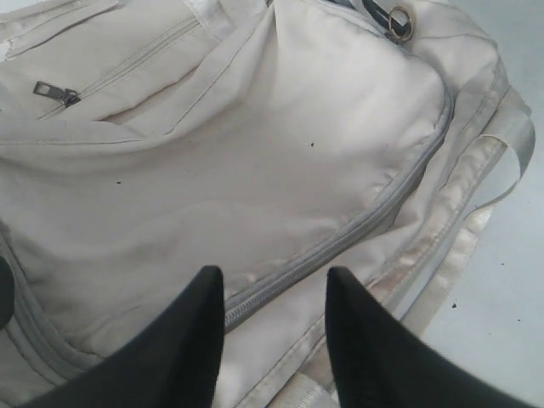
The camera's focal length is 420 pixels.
(1) Next: the spot at pixel 65,117 or the spot at pixel 35,229, which is closer to the camera?
Solution: spot at pixel 35,229
(2) Camera-to-spot at pixel 53,226 range in inches? Just the number.
Solution: 9.7
(3) what depth is the spot at pixel 322,155 at
I need it in inches. Just the number.
Solution: 13.4
(4) In this picture, how far from the camera is the spot at pixel 96,161 in inches? Just the number.
Solution: 11.1
